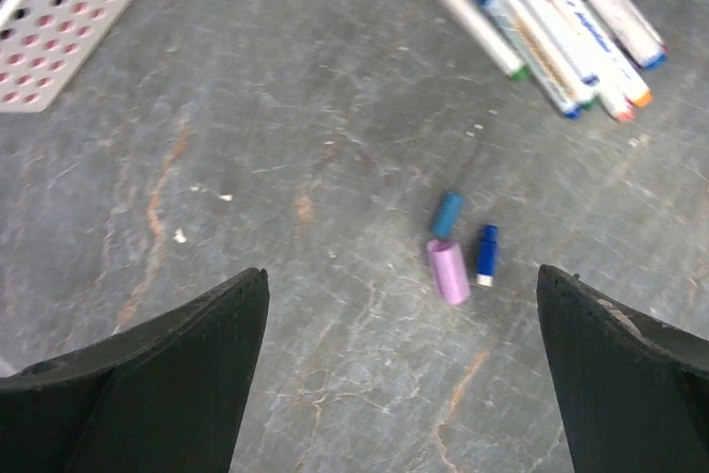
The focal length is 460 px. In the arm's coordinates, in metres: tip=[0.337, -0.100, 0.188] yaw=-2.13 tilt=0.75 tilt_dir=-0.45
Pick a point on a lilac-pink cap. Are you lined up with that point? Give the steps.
Lilac-pink cap: pixel (444, 251)
Where the gripper would land if it went straight down: (428, 209)
Offset right in the picture ≈ 0.012 m
Offset up in the picture ≈ -0.025 m
Picture right, in the arm's axes = (cos(yaw), sin(yaw)) = (cos(-2.13), sin(-2.13)) = (-0.531, -0.848)
Picture up, in the arm's axes = (-sin(yaw), cos(yaw)) = (0.848, -0.531)
Move = offset right * picture right + offset up * picture up = 0.012 * (-0.531, -0.848) + (-0.025) * (0.848, -0.531) = (-0.028, 0.003) m
New position = tip + move = (0.337, -0.100) + (-0.028, 0.003) = (0.309, -0.097) m
Length of the move = sqrt((-0.028)^2 + 0.003^2) = 0.028 m
Lined up (within 0.02 m)? 0.028 >= 0.02, so no
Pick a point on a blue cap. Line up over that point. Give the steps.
Blue cap: pixel (451, 205)
Where the gripper would land if it went straight down: (428, 209)
Offset right in the picture ≈ 0.016 m
Offset up in the picture ≈ 0.003 m
Picture right, in the arm's axes = (cos(yaw), sin(yaw)) = (cos(-2.13), sin(-2.13)) = (-0.531, -0.848)
Picture up, in the arm's axes = (-sin(yaw), cos(yaw)) = (0.848, -0.531)
Move = offset right * picture right + offset up * picture up = 0.016 * (-0.531, -0.848) + 0.003 * (0.848, -0.531) = (-0.006, -0.015) m
New position = tip + move = (0.337, -0.100) + (-0.006, -0.015) = (0.331, -0.115) m
Length of the move = sqrt((-0.006)^2 + (-0.015)^2) = 0.016 m
Lined up before moving (within 0.02 m)? 0.016 < 0.02, so yes
